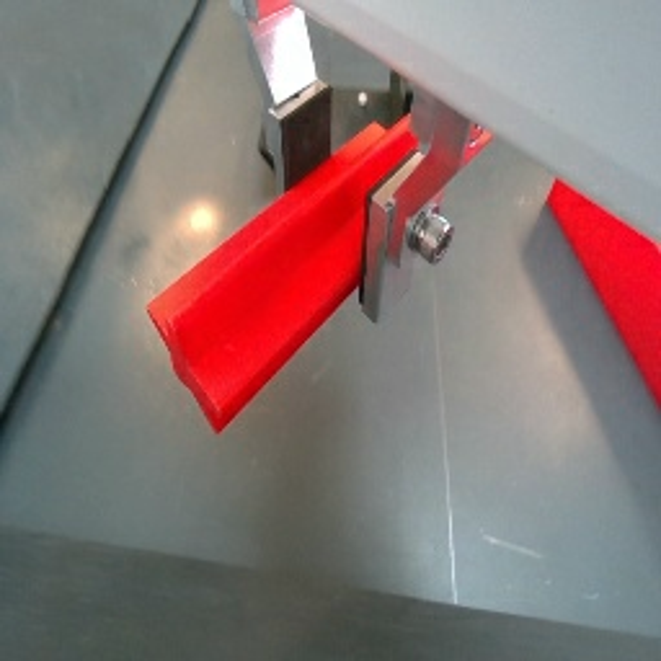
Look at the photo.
The camera depth at the spot at (96, 497) is 211mm.
Depth-wise, of the spot at (135, 375) and the spot at (249, 171), the nearer is the spot at (135, 375).
Out of the spot at (241, 360) and the spot at (437, 339), the one further from the camera is the spot at (437, 339).
Measured from the camera, the spot at (213, 458) is 222mm away.
The distance from the camera to the spot at (86, 47) is 329mm.
The Euclidean distance from the spot at (86, 47) to the spot at (249, 171) measures 155mm.
